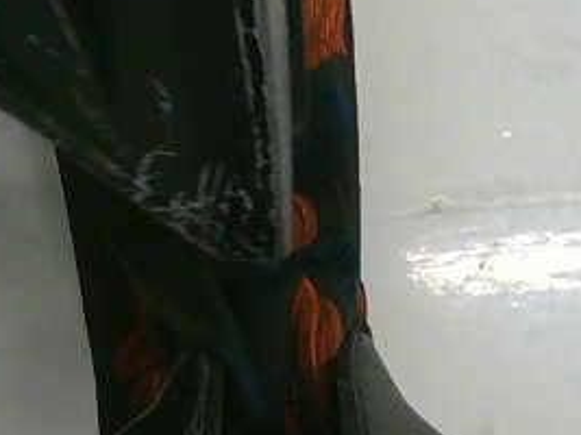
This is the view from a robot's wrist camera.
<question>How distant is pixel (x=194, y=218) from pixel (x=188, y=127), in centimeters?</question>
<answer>1.9 centimeters</answer>
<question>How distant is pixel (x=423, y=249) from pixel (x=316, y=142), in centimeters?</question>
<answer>3.3 centimeters</answer>
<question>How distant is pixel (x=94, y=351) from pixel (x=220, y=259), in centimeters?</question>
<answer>4.6 centimeters</answer>
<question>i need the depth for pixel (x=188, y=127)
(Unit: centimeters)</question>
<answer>11.2 centimeters</answer>
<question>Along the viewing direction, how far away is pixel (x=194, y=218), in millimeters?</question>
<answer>126 millimeters</answer>
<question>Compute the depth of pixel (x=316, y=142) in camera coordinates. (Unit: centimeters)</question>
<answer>15.8 centimeters</answer>
